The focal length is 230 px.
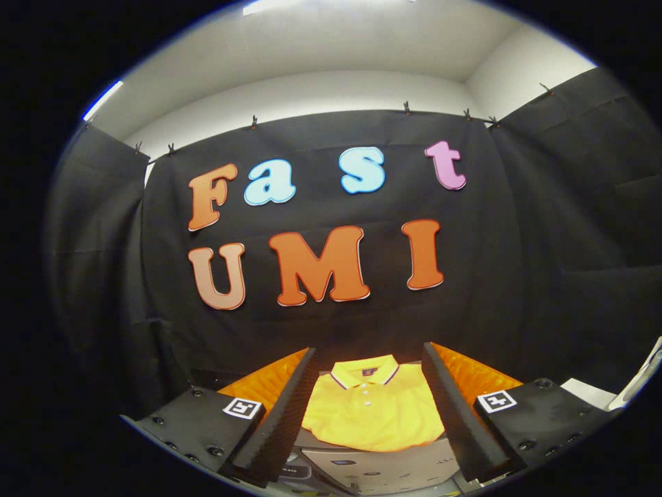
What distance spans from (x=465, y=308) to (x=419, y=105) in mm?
1522

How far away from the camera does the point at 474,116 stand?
116.6 centimetres

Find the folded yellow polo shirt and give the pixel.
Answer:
[372,411]

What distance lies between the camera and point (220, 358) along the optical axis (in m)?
0.925

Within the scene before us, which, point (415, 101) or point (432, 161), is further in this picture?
point (415, 101)

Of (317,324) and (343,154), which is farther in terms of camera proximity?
(343,154)

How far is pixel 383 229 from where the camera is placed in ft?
3.083

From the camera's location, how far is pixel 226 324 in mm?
922

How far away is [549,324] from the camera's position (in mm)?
687

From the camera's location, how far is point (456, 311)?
88.8 centimetres

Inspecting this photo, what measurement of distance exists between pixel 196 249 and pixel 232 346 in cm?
55.0

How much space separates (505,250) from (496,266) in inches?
4.73

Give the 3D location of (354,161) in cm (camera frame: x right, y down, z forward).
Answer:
(10.0, -47.8, 101.1)

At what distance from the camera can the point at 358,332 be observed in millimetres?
889

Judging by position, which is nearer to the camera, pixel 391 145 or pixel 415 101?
pixel 391 145

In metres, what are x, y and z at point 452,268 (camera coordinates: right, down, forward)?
(0.544, 0.103, 0.914)

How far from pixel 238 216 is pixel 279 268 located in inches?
13.58

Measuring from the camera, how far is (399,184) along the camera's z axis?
0.969 metres
